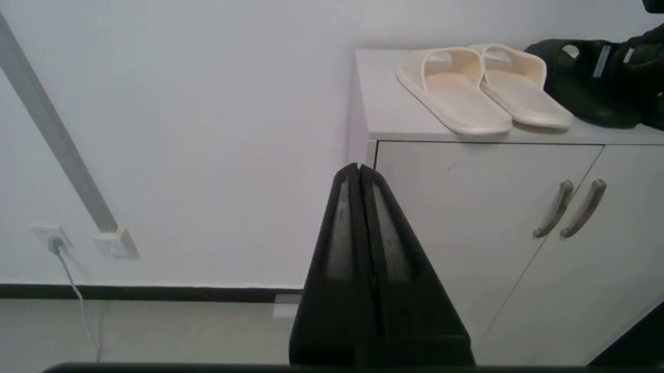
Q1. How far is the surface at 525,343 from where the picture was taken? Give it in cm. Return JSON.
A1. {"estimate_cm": 56.9}

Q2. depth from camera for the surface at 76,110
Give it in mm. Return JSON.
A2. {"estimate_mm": 542}

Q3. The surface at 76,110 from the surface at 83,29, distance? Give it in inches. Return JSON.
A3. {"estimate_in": 5.4}

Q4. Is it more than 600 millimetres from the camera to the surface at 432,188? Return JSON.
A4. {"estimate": false}

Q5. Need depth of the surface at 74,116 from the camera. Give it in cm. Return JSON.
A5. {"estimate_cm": 54.8}

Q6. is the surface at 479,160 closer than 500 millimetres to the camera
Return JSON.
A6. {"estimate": true}

